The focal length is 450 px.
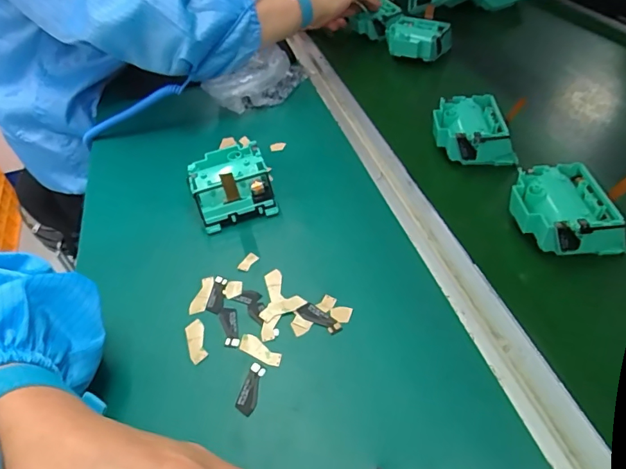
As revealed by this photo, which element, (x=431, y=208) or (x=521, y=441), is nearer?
(x=521, y=441)

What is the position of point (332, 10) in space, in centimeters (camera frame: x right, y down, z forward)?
(2.7, -31.0, 61.4)

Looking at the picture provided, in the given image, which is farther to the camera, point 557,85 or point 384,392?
point 557,85

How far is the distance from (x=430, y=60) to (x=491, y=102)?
17.3cm

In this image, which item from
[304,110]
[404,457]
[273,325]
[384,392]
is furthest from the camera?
[304,110]

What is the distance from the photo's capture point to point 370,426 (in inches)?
11.50

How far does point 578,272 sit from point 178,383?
1.092ft

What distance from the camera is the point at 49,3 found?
1.563 feet

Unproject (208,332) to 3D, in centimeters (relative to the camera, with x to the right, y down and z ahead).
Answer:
(-8.3, 7.7, 35.1)

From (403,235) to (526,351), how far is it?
13.5 centimetres

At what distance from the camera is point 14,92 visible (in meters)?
0.607

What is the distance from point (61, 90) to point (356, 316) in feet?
1.732

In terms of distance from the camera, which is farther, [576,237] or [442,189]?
[442,189]

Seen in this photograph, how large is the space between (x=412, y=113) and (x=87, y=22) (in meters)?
0.425

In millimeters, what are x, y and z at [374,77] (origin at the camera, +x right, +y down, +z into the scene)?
(93, -237, 677)

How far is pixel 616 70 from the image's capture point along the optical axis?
59.0cm

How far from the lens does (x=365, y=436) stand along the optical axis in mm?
287

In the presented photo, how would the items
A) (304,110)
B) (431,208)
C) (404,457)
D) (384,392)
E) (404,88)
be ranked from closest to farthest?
1. (404,457)
2. (384,392)
3. (431,208)
4. (304,110)
5. (404,88)

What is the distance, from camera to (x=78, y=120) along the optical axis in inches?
23.96

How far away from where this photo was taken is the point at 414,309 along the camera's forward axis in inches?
13.83

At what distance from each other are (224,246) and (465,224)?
226mm

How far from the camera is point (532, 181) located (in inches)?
15.38

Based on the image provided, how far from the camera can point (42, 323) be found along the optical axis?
0.884ft
